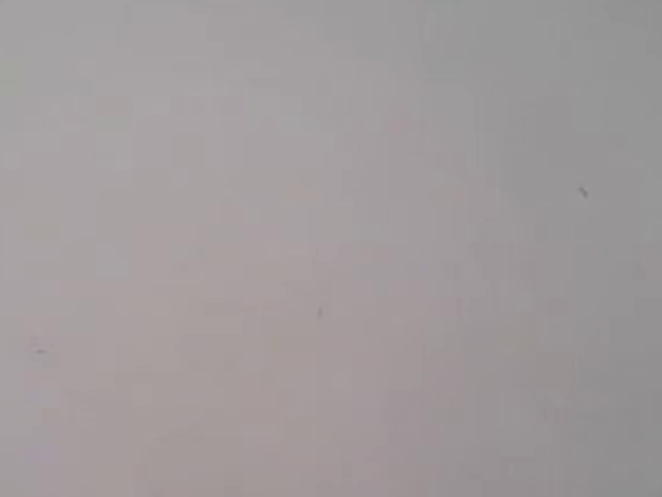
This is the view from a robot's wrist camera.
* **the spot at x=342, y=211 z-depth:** 15.0 in
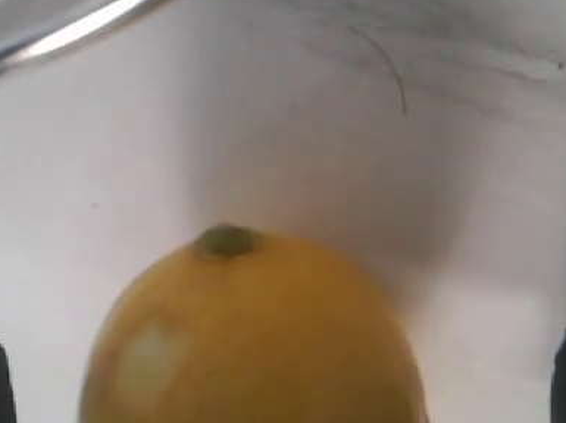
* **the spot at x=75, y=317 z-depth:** 6.5 in
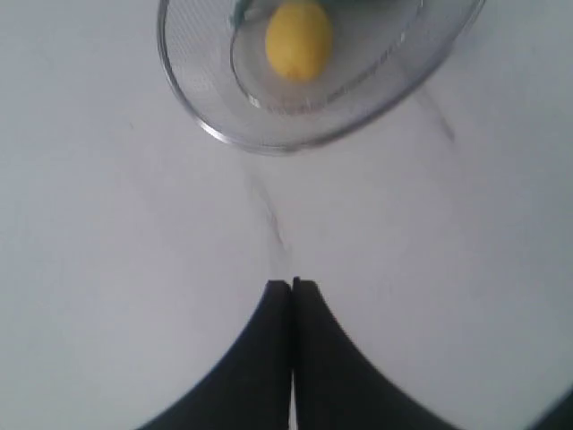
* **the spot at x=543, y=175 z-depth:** 15.3 in
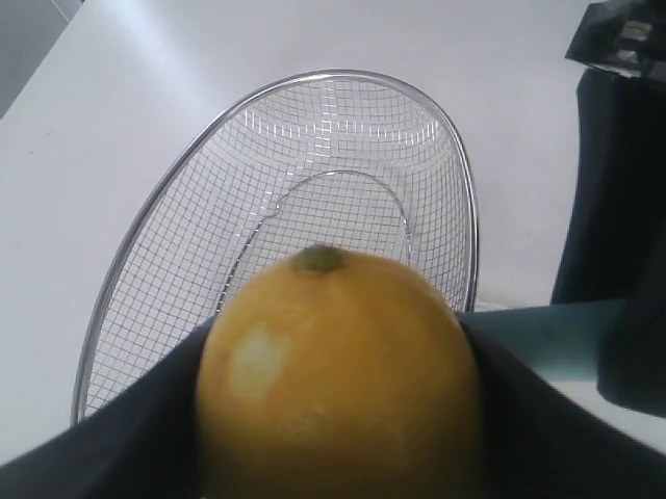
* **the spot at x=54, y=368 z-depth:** 14.9 in
